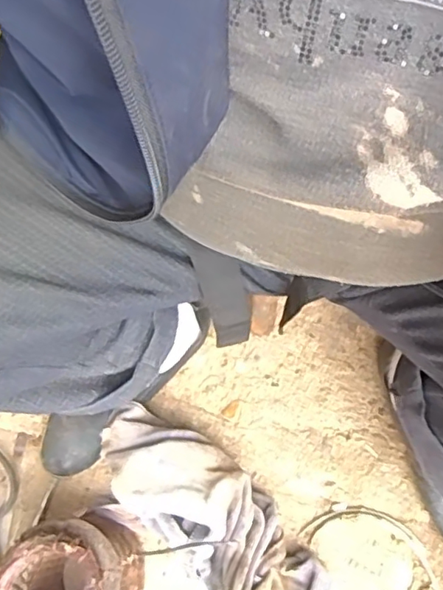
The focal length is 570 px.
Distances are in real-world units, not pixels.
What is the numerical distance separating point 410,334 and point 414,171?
8.02 inches

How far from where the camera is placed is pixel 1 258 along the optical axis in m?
0.339

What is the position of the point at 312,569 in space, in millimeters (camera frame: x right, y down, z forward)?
(99, 296, 585)

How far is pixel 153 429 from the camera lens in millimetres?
608

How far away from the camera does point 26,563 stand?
0.539m

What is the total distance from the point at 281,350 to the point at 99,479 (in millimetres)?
268

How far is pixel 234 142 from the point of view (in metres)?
0.258

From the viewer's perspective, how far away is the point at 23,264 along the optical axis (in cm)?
34.8

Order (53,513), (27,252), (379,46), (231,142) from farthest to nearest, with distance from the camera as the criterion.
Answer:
(53,513) > (27,252) > (231,142) > (379,46)

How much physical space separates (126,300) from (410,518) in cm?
44.0

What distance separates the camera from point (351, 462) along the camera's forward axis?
64.8 cm

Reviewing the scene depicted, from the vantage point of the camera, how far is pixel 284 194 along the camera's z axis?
24.8cm

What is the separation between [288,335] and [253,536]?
24.4 centimetres

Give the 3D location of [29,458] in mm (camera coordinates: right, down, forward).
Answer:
(-231, 199, 689)

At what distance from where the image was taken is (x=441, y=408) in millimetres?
503

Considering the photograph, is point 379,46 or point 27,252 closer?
point 379,46

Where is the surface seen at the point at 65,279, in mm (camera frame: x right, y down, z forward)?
(-98, -9, 367)

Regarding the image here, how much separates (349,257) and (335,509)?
43.8 cm

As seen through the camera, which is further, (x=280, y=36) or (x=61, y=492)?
(x=61, y=492)

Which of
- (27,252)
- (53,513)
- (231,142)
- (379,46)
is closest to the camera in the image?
(379,46)

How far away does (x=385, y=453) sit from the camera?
0.647m

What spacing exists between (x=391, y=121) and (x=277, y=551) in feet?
1.679
